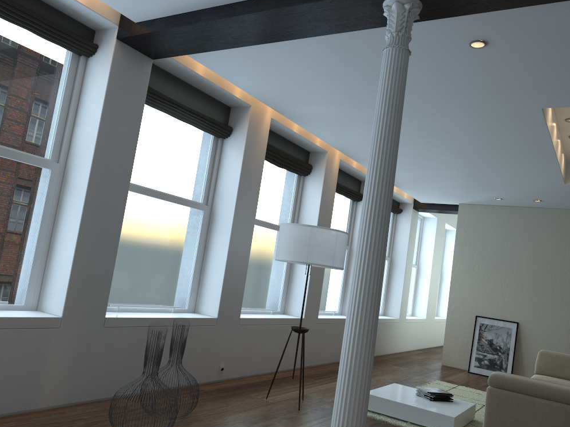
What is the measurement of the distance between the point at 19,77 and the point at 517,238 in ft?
26.4

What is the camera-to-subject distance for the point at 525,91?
4169 millimetres

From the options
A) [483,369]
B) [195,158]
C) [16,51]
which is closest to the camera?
[16,51]

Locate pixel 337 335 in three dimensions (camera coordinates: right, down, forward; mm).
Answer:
(809, 1874, 7792)

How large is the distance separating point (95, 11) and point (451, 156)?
443 cm

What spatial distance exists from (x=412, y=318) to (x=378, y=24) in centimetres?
851

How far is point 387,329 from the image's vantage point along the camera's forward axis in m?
9.57

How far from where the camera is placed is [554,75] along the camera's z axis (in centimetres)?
381

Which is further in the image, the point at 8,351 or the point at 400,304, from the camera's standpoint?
the point at 400,304

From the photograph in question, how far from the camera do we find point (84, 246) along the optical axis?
3964 mm

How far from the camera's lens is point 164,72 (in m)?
4.92

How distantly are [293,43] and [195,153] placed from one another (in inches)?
77.2

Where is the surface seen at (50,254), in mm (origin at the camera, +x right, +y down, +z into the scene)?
(-1851, 328, 4046)

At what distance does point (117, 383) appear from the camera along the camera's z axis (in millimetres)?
4313

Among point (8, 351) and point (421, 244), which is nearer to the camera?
point (8, 351)

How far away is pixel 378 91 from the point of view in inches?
115

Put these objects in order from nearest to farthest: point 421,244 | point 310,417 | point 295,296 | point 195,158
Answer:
point 310,417, point 195,158, point 295,296, point 421,244

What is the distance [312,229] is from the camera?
4.81m

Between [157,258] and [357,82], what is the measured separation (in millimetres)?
2548

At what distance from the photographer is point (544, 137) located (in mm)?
5191

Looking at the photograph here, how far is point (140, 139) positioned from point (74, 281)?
5.07 feet

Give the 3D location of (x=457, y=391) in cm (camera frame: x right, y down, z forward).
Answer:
(231, 238, 682)

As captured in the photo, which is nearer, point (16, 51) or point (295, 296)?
point (16, 51)
